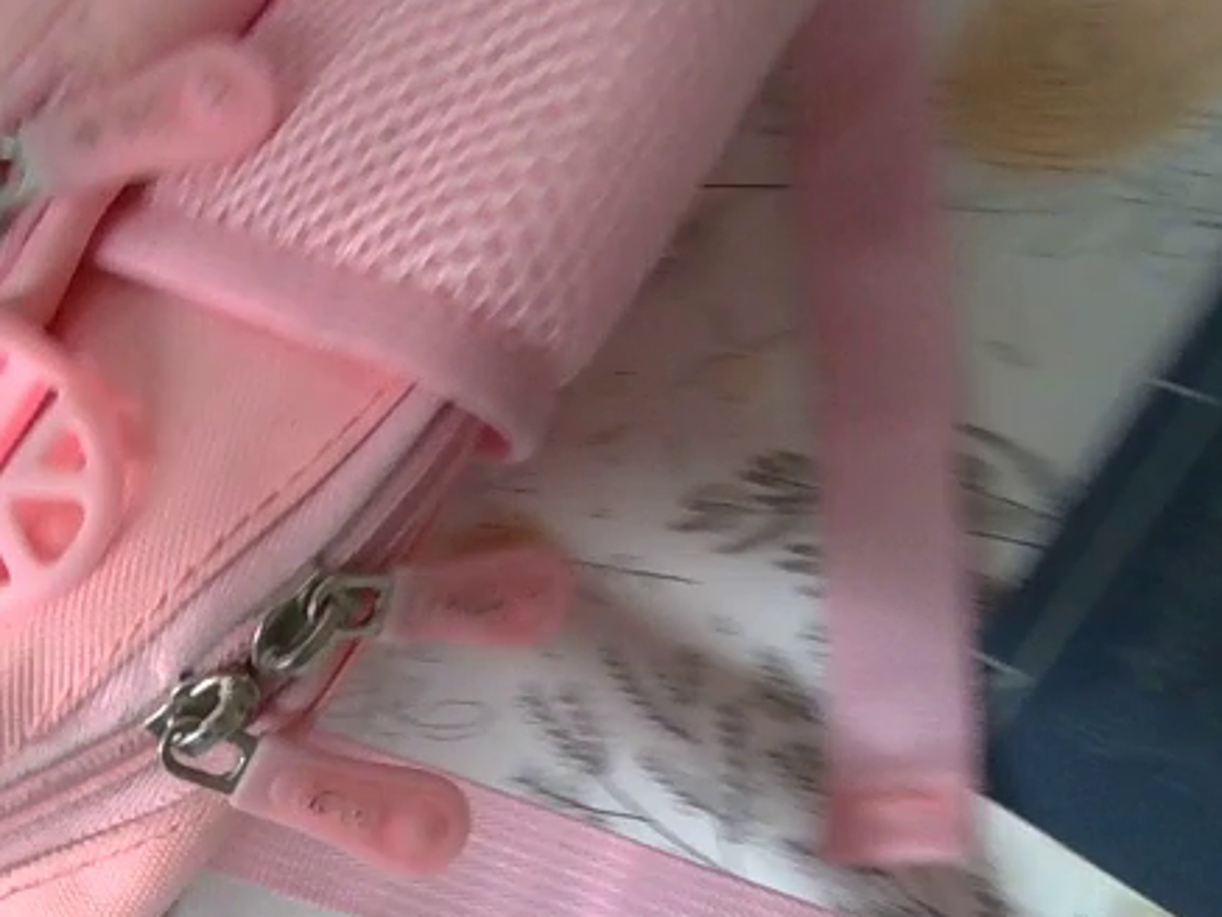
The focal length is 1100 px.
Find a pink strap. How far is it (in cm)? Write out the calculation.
Location: (868, 188)
Endpoints: (818, 411), (961, 404)
Size in pixels = √((961 - 818)² + (411 - 404)²) = 143 px
Actual size ≈ 2.4 cm
Depth = focal length · actual size / size in pixels = 1100 · 2.4 / 143 = 18.5 cm
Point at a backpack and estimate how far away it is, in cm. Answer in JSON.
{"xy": [46, 325], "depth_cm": 13.0}
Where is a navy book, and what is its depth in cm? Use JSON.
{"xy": [1164, 655], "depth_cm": 16.0}
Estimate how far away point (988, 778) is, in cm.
17.3
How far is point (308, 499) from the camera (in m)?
0.123
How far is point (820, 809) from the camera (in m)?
0.192
